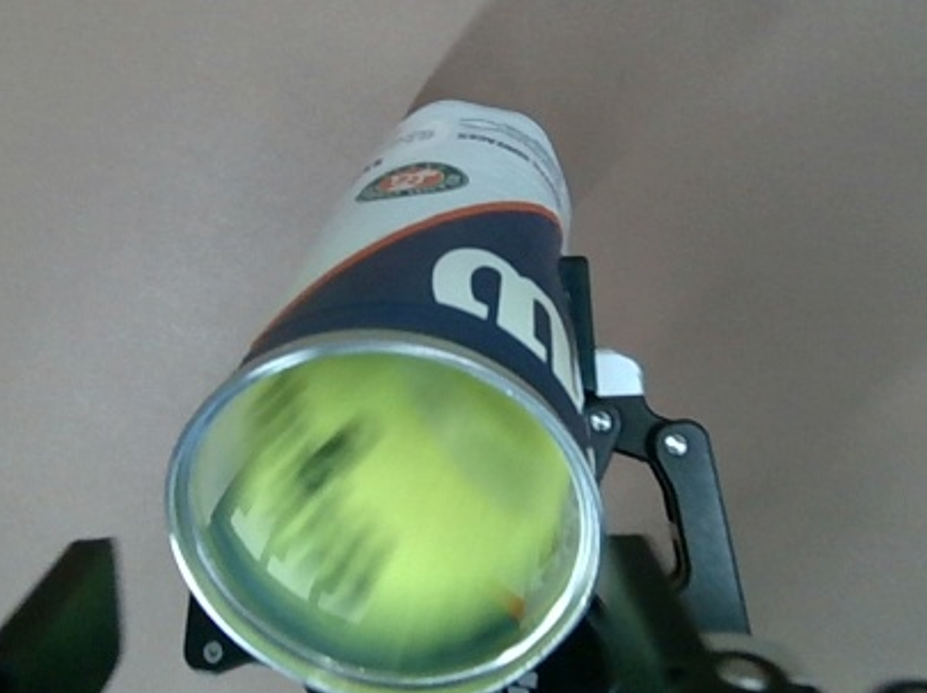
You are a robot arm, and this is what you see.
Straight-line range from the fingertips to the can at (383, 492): 0.013 m.
